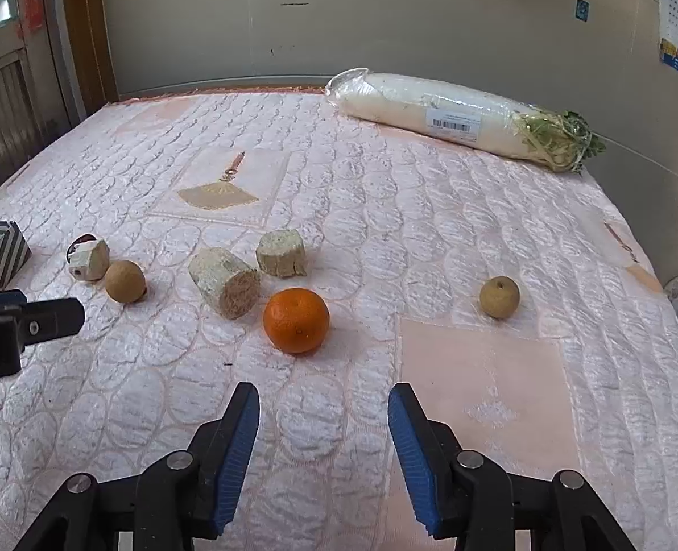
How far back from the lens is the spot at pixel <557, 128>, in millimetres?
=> Roughly 308 millimetres.
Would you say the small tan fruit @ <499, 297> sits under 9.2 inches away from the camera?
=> Yes.
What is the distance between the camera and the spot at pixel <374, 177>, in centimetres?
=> Roughly 30.3 centimetres.
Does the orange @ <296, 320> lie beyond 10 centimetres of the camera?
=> Yes.
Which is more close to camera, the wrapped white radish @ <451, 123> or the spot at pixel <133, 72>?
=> The wrapped white radish @ <451, 123>.
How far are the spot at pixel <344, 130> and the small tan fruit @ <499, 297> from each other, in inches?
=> Roughly 10.9 inches.
